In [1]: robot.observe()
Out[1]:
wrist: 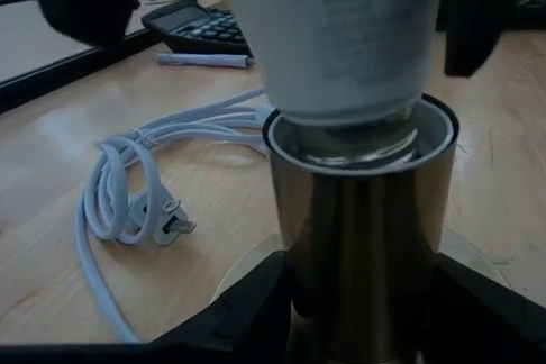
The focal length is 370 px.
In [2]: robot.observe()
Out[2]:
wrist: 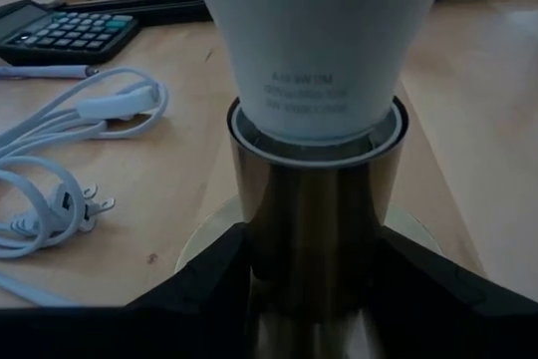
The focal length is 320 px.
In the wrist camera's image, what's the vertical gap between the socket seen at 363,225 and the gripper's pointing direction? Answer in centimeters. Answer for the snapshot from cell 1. 2.7 up
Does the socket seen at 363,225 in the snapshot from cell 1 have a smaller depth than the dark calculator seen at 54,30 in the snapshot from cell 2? yes
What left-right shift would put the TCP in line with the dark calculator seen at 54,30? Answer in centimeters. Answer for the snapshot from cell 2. 25.6 left
